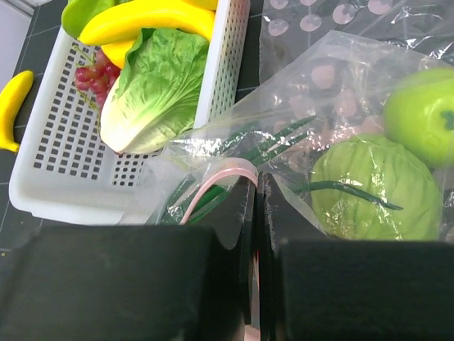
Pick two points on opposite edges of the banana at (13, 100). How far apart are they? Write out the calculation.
Real size ≈ 14.5 cm
Endpoints: (3, 148), (19, 73)
Size in pixels = √((19 - 3)² + (148 - 73)²) = 77 px
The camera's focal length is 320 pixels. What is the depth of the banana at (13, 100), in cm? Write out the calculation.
Distance = focal length · real size / size in pixels = 320 · 14.5 / 77 = 60.3 cm
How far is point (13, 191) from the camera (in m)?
0.360
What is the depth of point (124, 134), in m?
0.367
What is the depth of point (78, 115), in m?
0.432
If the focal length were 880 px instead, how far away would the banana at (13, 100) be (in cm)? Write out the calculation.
Distance = focal length · real size / size in pixels = 880 · 14.5 / 77 = 165.7 cm
